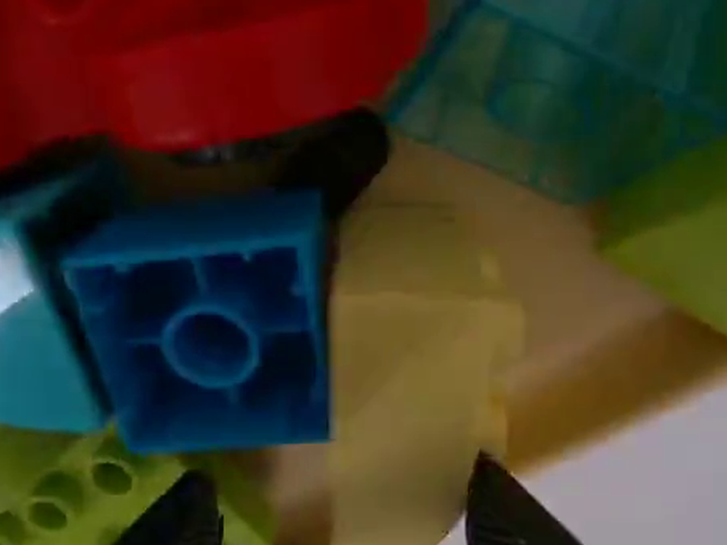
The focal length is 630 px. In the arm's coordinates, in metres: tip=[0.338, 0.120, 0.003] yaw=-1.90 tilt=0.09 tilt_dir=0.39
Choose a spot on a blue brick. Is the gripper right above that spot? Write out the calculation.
Blue brick: pixel (201, 327)
Where the gripper would land: (343, 497)
Offset right in the image ≈ -0.018 m
Offset up in the image ≈ 0.029 m
Image right, in the arm's axes = (cos(yaw), sin(yaw)) = (cos(-1.90), sin(-1.90)) = (-0.323, -0.946)
Image up, in the arm's axes = (-sin(yaw), cos(yaw)) = (0.946, -0.323)
Move = offset right * image right + offset up * image up = -0.018 * (-0.323, -0.946) + 0.029 * (0.946, -0.323) = (0.033, 0.008) m
New position = tip + move = (0.338, 0.120) + (0.033, 0.008) = (0.371, 0.128) m
Length of the move = sqrt(0.033^2 + 0.008^2) = 0.034 m
Lined up (within 0.02 m)? 0.034 >= 0.02, so no
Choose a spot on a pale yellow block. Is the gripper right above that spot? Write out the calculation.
Pale yellow block: pixel (407, 378)
Where the gripper would land: (343, 497)
Offset right in the image ≈ 0.009 m
Offset up in the image ≈ 0.024 m
Image right, in the arm's axes = (cos(yaw), sin(yaw)) = (cos(-1.90), sin(-1.90)) = (-0.323, -0.946)
Image up, in the arm's axes = (-sin(yaw), cos(yaw)) = (0.946, -0.323)
Move = offset right * image right + offset up * image up = 0.009 * (-0.323, -0.946) + 0.024 * (0.946, -0.323) = (0.020, -0.016) m
New position = tip + move = (0.338, 0.120) + (0.020, -0.016) = (0.358, 0.104) m
Length of the move = sqrt(0.020^2 + (-0.016)^2) = 0.026 m
Lined up (within 0.02 m)? 0.026 >= 0.02, so no
